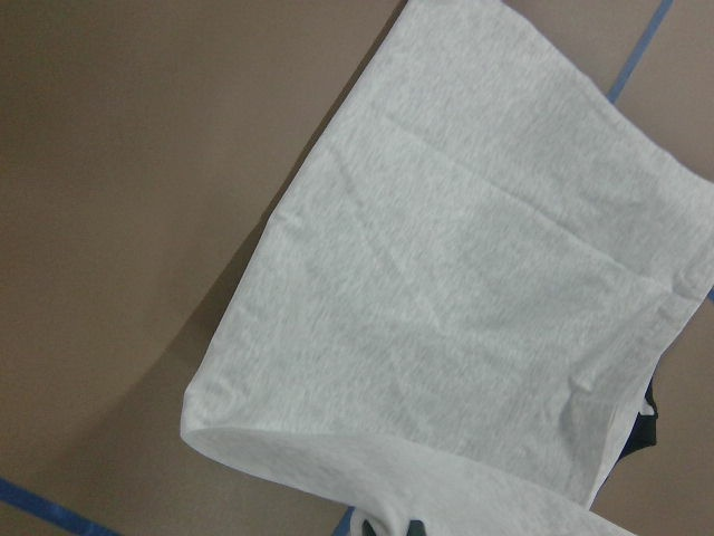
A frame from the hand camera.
(1) How far off is point (201, 419) from whoever took this picture (meters)? Reply in plain English.
Solution: Approximately 0.305 m.
(2) Compute the depth of point (272, 373) in camera coordinates. (Unit: meters) Reply in plain English.
Solution: The depth is 0.320 m.
(3) Tell me by how much point (374, 222) is farther from the camera than point (42, 303). (Unit: meters) Reply in plain English.
Solution: Estimated 0.063 m.
(4) How far into the scene is point (333, 98), counting from the camera (meters)? Reply in plain English.
Solution: Maybe 0.332 m.
